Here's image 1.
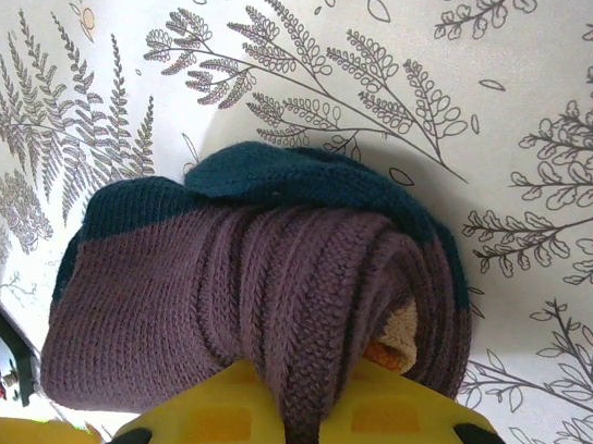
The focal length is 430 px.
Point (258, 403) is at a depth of 7.1 centimetres.
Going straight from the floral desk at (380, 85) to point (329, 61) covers 1.5 centimetres.
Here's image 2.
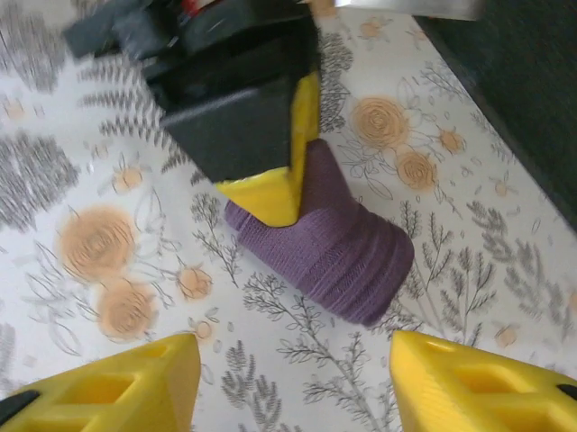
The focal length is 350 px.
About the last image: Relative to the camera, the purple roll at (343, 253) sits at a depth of 15.6 centimetres.
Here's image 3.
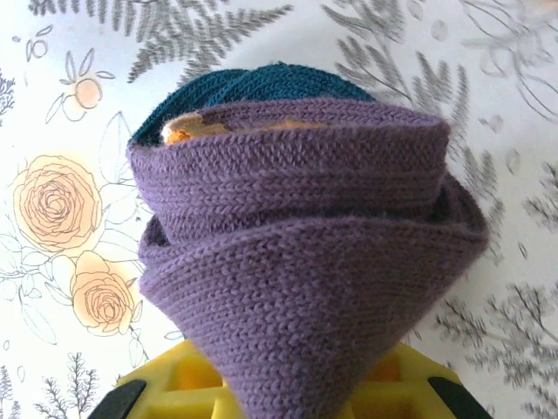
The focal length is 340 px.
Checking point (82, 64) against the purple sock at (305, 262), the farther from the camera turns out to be point (82, 64).
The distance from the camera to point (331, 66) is 11.2 centimetres.
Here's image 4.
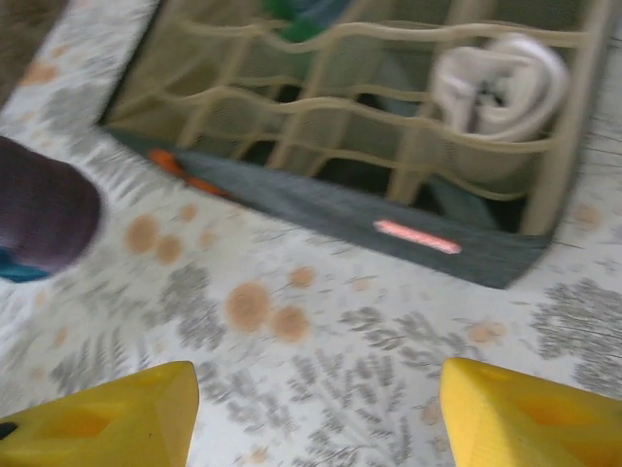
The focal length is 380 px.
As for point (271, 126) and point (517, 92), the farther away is point (271, 126).
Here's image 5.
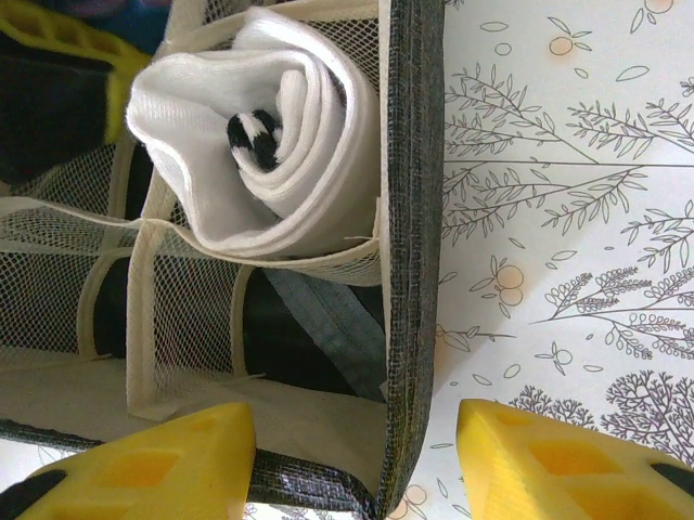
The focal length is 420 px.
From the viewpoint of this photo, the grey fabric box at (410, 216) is 8.3 centimetres away.
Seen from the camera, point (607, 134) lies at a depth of 16.6 centimetres.
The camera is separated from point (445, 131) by 18.2 centimetres.
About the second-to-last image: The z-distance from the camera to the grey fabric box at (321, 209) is 24.4 centimetres.
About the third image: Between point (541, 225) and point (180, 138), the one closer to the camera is point (180, 138).
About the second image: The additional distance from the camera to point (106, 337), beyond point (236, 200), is 2.8 centimetres.
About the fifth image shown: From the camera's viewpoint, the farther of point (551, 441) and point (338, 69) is point (338, 69).
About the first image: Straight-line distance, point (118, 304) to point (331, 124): 6.8 centimetres.
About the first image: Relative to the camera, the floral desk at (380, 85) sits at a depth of 9.6 centimetres.
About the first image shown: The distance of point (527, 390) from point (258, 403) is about 6.3 centimetres.
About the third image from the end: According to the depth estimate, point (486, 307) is 11.4 centimetres from the camera.
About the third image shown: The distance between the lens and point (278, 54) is 11.4 centimetres.
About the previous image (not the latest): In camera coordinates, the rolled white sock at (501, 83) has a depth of 20.9 centimetres.
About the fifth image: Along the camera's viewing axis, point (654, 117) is 16.2 centimetres out.
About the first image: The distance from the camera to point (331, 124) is 10.6 centimetres.
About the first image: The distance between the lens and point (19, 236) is 26.8 centimetres.
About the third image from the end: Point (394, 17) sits 10.8 centimetres from the camera.
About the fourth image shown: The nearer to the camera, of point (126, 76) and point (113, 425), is point (113, 425).
